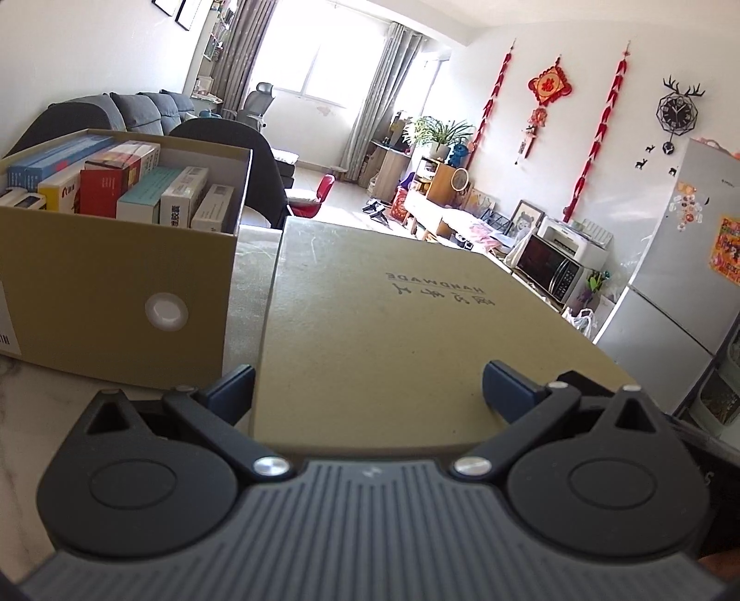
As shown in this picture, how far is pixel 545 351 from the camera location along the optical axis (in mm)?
182

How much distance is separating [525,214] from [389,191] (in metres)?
2.073

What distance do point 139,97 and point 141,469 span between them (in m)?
2.305

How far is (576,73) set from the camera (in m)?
1.951

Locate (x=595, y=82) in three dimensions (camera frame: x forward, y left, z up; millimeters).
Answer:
(1795, -1636, 1486)

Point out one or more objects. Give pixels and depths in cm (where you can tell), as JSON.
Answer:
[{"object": "tan cardboard lid", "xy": [393, 324], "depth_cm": 16.8}, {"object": "open carton", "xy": [116, 287], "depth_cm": 14.3}, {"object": "desk", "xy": [28, 416]}]

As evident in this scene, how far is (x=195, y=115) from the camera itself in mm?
2588

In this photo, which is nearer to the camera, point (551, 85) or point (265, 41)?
point (551, 85)

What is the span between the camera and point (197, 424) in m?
0.071

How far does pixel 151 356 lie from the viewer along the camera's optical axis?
6.76 inches

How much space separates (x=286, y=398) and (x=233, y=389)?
19 millimetres

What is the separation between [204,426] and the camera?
0.230ft

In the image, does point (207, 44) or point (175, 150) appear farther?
point (207, 44)

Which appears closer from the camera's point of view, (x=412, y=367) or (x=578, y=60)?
(x=412, y=367)

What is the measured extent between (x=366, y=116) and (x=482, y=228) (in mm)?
2767

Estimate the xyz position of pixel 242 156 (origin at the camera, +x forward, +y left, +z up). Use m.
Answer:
(0.382, 0.160, 0.158)

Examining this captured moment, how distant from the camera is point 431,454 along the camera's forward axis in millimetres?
102

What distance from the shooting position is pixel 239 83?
3.595 metres
